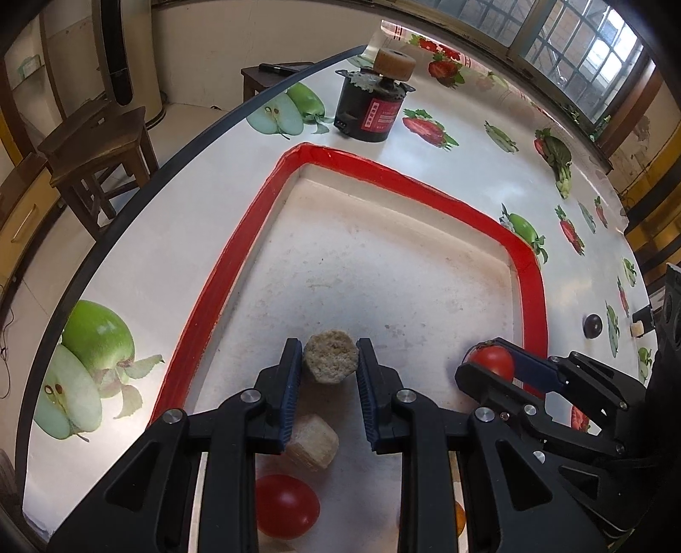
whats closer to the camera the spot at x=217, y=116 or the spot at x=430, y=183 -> the spot at x=430, y=183
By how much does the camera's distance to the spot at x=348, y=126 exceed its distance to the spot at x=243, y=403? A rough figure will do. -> 13 cm
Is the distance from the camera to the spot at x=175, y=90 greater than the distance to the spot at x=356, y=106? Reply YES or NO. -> YES
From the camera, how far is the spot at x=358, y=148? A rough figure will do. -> 22 cm
